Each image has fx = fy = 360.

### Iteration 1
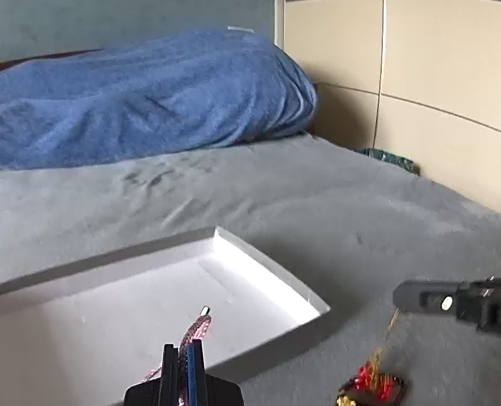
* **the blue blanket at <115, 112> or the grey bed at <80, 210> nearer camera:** The grey bed
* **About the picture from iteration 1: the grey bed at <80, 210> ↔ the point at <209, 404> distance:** 0.536 metres

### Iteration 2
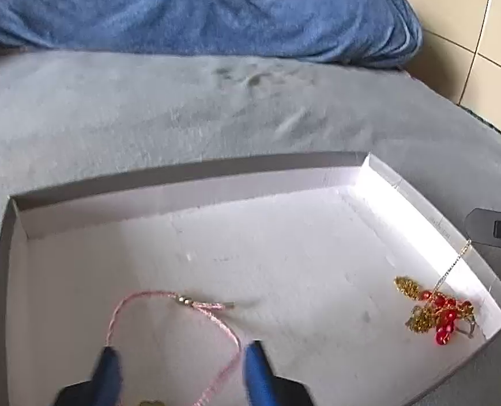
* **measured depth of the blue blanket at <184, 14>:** 0.761 metres
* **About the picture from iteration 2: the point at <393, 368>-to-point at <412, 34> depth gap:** 0.724 metres
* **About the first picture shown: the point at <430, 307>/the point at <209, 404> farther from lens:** The point at <430, 307>
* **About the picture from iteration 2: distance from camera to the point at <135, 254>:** 0.209 metres
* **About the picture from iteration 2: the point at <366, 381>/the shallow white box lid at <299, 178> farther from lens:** The shallow white box lid at <299, 178>
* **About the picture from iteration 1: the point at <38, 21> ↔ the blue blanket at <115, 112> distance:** 0.967 metres
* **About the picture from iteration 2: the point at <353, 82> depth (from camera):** 0.742 metres
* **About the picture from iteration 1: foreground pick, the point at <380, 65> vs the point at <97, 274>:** The point at <97, 274>
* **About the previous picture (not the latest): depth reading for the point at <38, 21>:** 1.332 metres
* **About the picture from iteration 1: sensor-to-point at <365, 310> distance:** 0.355 metres
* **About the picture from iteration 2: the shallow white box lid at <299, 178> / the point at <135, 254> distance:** 0.147 metres
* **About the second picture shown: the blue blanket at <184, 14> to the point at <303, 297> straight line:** 0.775 metres
